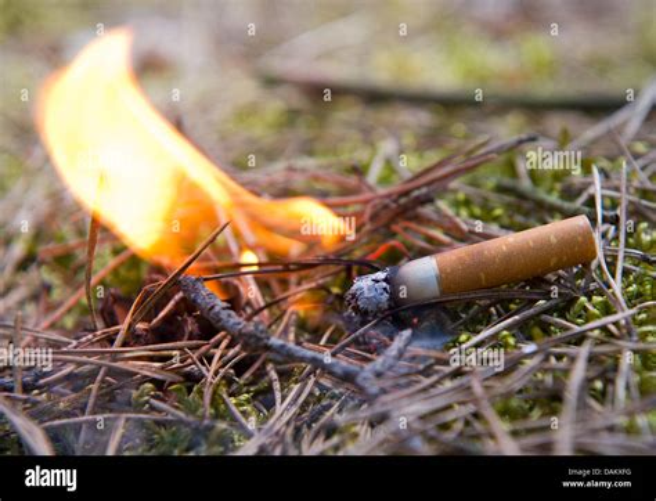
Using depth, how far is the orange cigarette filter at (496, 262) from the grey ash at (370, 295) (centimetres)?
2.0 cm
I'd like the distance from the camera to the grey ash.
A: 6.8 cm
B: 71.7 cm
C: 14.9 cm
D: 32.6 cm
C
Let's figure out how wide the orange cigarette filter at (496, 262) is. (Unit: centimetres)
0.7 cm
